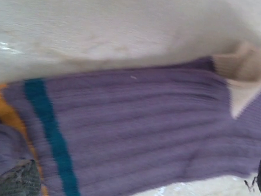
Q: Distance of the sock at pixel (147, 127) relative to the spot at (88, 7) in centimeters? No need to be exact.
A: 7 cm.
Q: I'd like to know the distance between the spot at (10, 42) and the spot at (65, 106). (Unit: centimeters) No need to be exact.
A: 4 cm.
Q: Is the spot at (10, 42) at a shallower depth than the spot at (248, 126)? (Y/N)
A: Y.
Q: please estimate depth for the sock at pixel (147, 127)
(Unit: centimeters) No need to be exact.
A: 14 cm.
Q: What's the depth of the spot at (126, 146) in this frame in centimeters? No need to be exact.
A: 14 cm.
